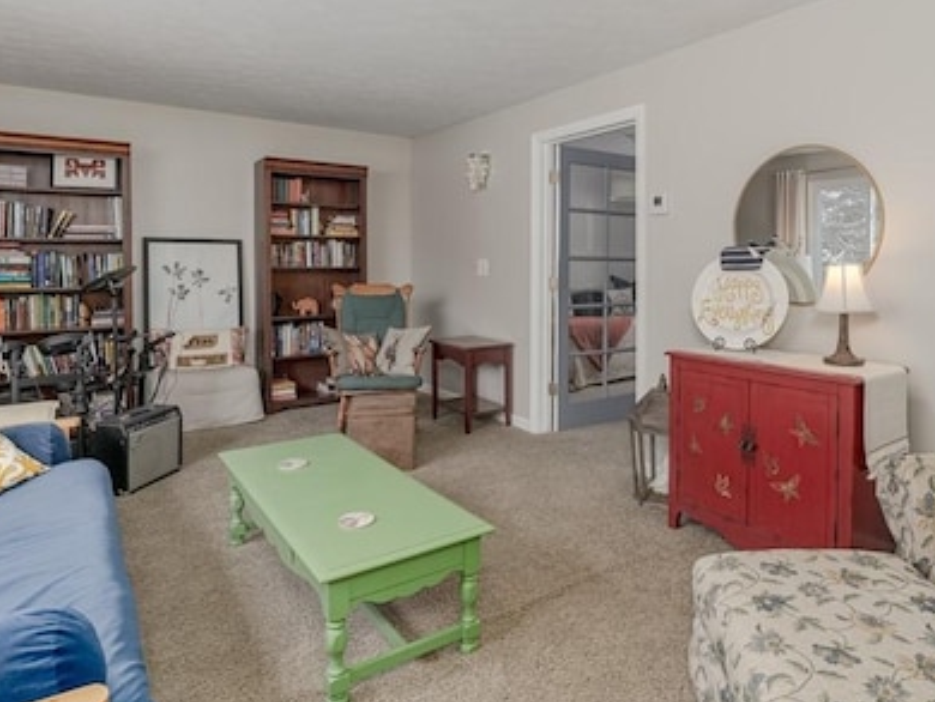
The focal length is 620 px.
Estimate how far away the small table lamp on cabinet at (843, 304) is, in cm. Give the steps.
Opposite edges: (844, 260), (844, 367)
True size ≈ 39.5 cm
Apparent size = 367 - 260 = 107 px
Distance = focal length · true size / apparent size = 620 · 39.5 / 107 = 228.9 cm
